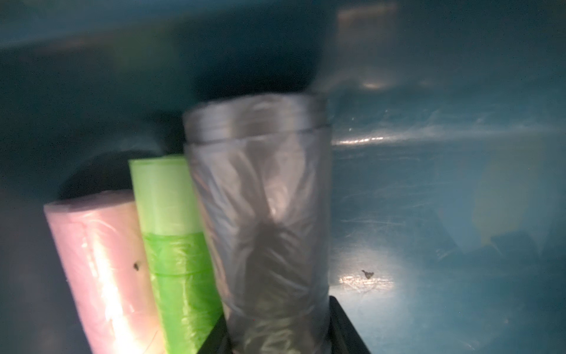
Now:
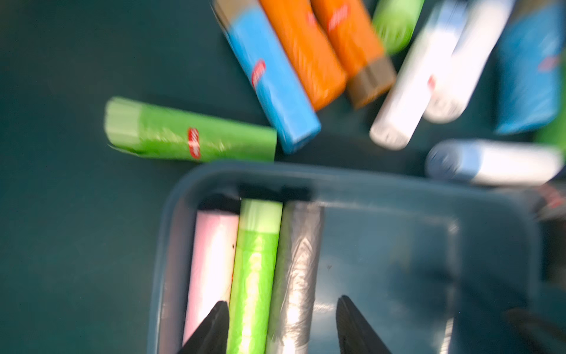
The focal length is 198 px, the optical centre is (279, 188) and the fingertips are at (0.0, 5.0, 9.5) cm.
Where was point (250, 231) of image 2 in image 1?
[155, 236]
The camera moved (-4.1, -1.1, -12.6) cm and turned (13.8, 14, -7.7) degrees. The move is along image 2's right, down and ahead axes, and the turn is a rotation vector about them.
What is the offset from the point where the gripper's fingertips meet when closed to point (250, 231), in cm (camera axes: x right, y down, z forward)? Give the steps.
In image 1: (155, 236)
Lens distortion: small
With the camera's turn undone = (155, 236) rotated by (-13.8, -14, 7.7) degrees = (43, 282)
Shift in x = 43 − 250 = -207 px
Pixels from centre = 43 − 279 = -236 px
Depth = (focal length × move right − pixels from centre × move ahead) / shift = (198 × (-4.1) − (-236) × (-12.6)) / (-207) = (-811.8 − 2973.6) / (-207) = -3785.4 / (-207) = 18.3 cm
Right of the camera ≈ -2.7 cm
Down from the camera ≈ 3.7 cm
Offset = (right, down, depth) − fingertips = (-2.7, 3.7, 18.3) − (0.0, 5.0, 9.5) = (-2.7, -1.3, 8.8) cm
Would the fingertips close on that exact spot? no
